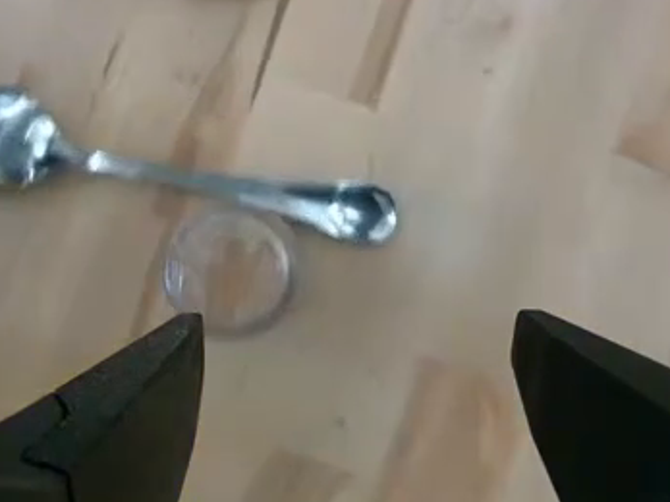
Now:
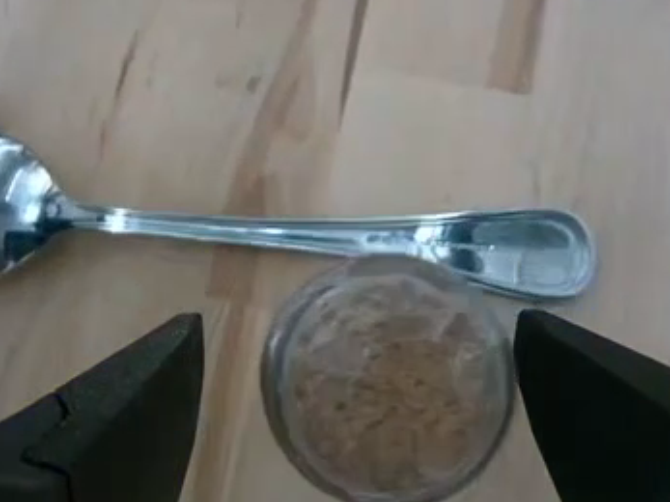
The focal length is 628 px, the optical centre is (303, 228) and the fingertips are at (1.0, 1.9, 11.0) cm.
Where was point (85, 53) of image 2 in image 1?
[85, 42]
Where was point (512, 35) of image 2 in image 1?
[371, 66]
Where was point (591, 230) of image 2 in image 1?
[398, 202]
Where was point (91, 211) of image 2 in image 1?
[80, 152]
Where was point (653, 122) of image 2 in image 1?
[453, 136]
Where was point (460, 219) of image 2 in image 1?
[315, 185]
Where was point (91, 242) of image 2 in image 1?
[79, 173]
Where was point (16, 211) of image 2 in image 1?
[31, 146]
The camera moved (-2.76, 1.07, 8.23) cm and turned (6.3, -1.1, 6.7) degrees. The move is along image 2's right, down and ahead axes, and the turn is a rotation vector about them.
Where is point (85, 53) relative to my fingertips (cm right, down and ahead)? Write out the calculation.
In image 1: (85, 42)
Lens distortion: small
With the camera's turn undone = (85, 42) rotated by (-6.3, 1.1, -6.7) degrees = (88, 141)
Disparity in y = 141 - 53 = 88 px
Pixels from centre = 141 - 228 = -87 px
Depth = (focal length * move down - pixels from centre * move ahead) / disparity = (628 * 1.07 - (-87) * 8.23) / 88 = (671.96 - (-716.01)) / 88 = 1387.97 / 88 = 15.8 cm
Right of the camera = (x - centre x) * depth / focal length = (85 - 303) * 15.8 / 628 = -5.5 cm
Down from the camera = (y - centre y) * depth / focal length = (53 - 228) * 15.8 / 628 = -4.4 cm
From the fingertips = (right, down, depth) - fingertips = (-5.5, -4.4, 15.8) - (1.0, 1.9, 11.0) = (-6.5, -6.3, 4.8) cm
Between the fingers? no
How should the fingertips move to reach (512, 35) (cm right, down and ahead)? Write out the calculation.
In image 1: (371, 66)
Lens distortion: small
With the camera's turn undone = (371, 66) rotated by (-6.3, 1.1, -6.7) degrees = (367, 130)
Disparity in x = 367 - 512 = -145 px
Pixels from centre = 367 - 303 = 64 px
Depth = (focal length * move right - pixels from centre * move ahead) / disparity = (628 * (-2.76) - 64 * 8.23) / (-145) = (-1733.28 - 526.72) / (-145) = -2260 / (-145) = 15.6 cm
Right of the camera = (x - centre x) * depth / focal length = (512 - 303) * 15.6 / 628 = 5.2 cm
Down from the camera = (y - centre y) * depth / focal length = (35 - 228) * 15.6 / 628 = -4.8 cm
From the fingertips = (right, down, depth) - fingertips = (5.2, -4.8, 15.6) - (1.0, 1.9, 11.0) = (4.2, -6.7, 4.6) cm
Between the fingers? no
